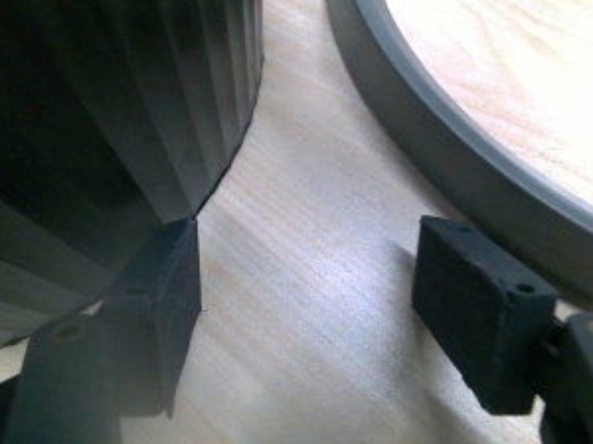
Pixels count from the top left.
**If you measured from the camera, would point [516, 16] or point [265, 170] be closer?**
point [265, 170]

**What's the depth to point [505, 58] (millimeters)?**
141 millimeters

**What is the depth value of point [356, 377] (millimeters)?**
105 millimeters

**Which lies at the greater depth: point [348, 225] or point [119, 160]?**
point [348, 225]

**What's the distance from my viewpoint to point [277, 233] (millimeters)?**
119 millimeters

**Based on this photo, what's the distance between point [119, 160] and point [516, 16] (millimeters)?**
140 millimeters

